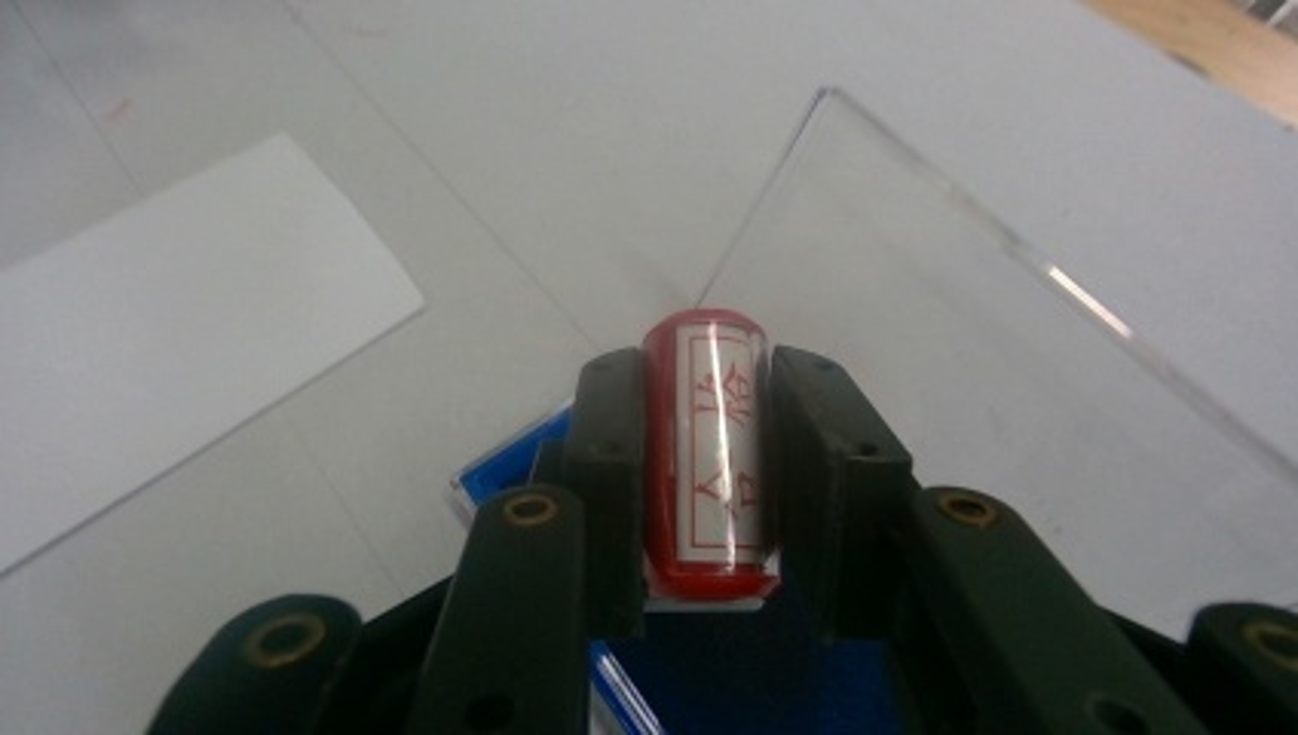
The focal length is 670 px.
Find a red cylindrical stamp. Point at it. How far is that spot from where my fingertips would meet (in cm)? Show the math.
Where the fingertips would meet: at (700, 405), depth ≈ 11.2 cm
Red cylindrical stamp: at (705, 347), depth ≈ 9.4 cm
Forward = object depth - fingertip depth = 9.4 - 11.2 = -1.8 cm
Right of the fingertips ≈ -0.1 cm
Down from the fingertips ≈ -0.9 cm
Straight-line distance = sqrt(forward^2 + right^2 + down^2) = sqrt((-1.8)^2 + (-0.1)^2 + (-0.9)^2) = 2.0 cm
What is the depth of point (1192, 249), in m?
0.255
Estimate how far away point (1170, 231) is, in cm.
25.9
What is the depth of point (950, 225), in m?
0.254
